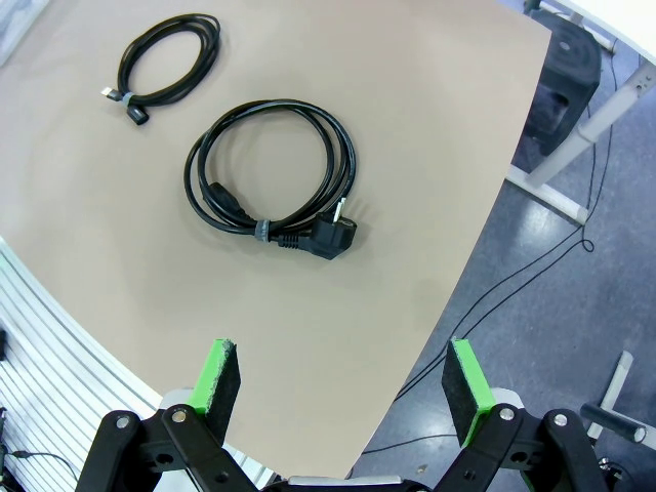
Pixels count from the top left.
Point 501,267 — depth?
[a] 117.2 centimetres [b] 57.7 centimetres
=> a
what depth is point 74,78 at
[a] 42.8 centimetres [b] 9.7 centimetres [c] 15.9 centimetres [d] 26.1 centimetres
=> a
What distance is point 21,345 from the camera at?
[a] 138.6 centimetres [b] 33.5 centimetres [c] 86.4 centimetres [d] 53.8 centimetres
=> d
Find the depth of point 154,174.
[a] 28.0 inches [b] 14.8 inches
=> b
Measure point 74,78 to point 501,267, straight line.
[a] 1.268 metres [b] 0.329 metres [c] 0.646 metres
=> a
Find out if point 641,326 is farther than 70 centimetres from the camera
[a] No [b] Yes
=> b
